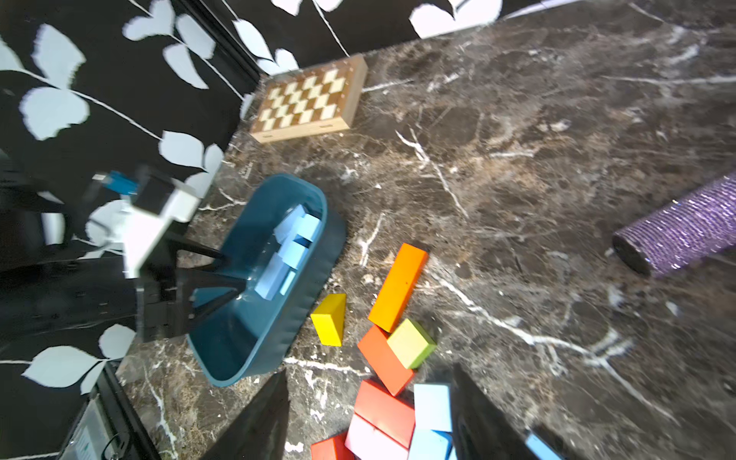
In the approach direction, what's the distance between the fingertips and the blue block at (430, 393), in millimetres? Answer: 76mm.
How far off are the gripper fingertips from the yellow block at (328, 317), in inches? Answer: 8.0in.
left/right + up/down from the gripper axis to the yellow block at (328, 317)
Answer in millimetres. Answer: Left: 43mm, then down: 119mm.
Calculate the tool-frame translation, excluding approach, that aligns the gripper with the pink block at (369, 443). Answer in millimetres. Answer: Right: 3mm, then down: 178mm.
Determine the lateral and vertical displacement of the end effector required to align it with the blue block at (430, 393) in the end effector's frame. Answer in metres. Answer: Right: 0.054m, then down: 0.118m.
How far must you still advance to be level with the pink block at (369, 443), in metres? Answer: 0.071m.
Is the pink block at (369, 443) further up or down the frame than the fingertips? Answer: Down.
